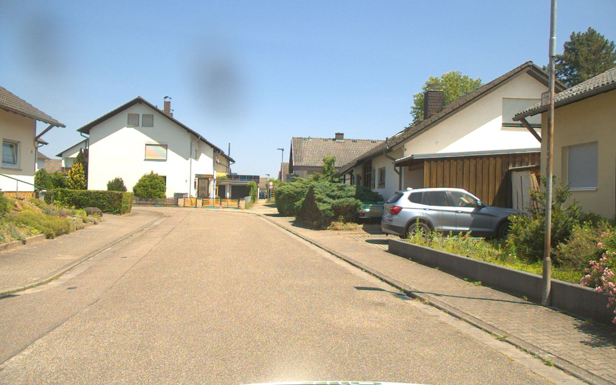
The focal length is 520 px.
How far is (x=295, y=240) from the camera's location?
1759cm

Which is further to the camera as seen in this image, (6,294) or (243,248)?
(243,248)

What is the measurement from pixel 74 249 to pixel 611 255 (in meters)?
12.1

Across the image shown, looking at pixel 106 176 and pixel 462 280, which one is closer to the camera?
pixel 462 280

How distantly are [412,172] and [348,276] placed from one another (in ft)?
42.4

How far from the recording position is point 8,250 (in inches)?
476

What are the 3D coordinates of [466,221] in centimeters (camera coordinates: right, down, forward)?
(468, 93, 1573)

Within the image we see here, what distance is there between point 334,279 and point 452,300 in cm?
244

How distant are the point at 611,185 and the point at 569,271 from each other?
5.20 m

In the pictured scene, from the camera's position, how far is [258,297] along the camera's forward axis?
24.8 feet

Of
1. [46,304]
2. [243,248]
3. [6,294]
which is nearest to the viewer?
[46,304]

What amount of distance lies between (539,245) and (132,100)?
42555 mm

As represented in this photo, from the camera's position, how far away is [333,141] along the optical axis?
5590 cm

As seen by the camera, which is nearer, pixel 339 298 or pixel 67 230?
pixel 339 298

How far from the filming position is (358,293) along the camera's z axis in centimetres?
827

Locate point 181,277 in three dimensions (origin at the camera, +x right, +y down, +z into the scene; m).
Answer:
(-2.34, 1.49, 9.20)

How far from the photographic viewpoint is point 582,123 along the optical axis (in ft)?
46.0

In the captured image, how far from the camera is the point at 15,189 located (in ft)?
70.6

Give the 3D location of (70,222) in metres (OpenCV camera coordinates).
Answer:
(-7.90, 1.02, 16.89)

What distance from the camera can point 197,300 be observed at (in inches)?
286

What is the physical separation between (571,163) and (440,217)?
3936 millimetres

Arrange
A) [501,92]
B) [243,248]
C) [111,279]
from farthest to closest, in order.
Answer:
[501,92]
[243,248]
[111,279]

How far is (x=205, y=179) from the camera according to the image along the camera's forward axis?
53.6 metres
